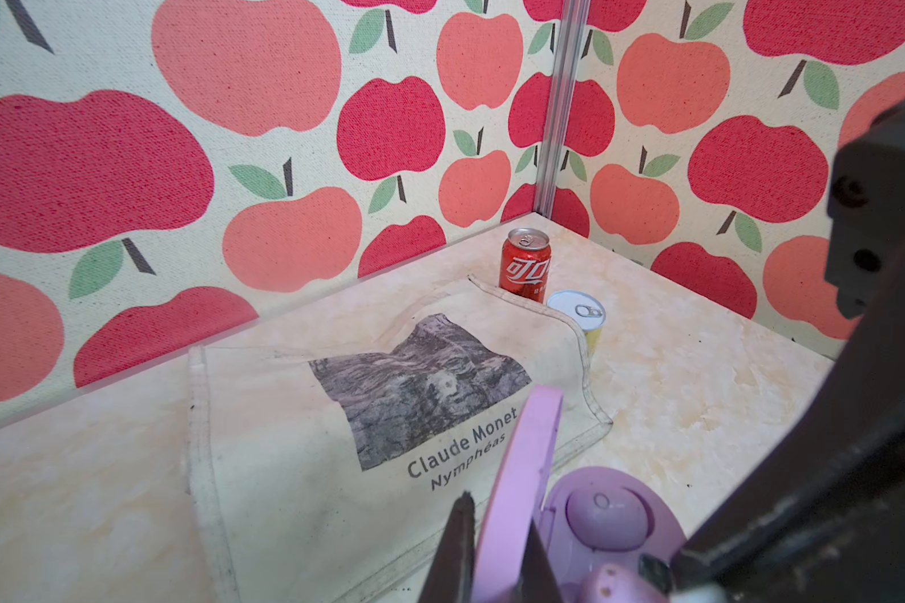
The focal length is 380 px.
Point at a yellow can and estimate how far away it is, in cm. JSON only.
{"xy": [578, 316], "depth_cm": 46.7}
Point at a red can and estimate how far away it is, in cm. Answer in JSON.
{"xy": [525, 264], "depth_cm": 48.4}
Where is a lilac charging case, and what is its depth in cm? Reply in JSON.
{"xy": [660, 515], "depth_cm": 10.4}
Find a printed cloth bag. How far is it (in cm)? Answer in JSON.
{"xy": [305, 436], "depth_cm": 27.3}
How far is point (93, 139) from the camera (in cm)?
36.0
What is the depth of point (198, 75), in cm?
39.6
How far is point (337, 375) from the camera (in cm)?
36.0
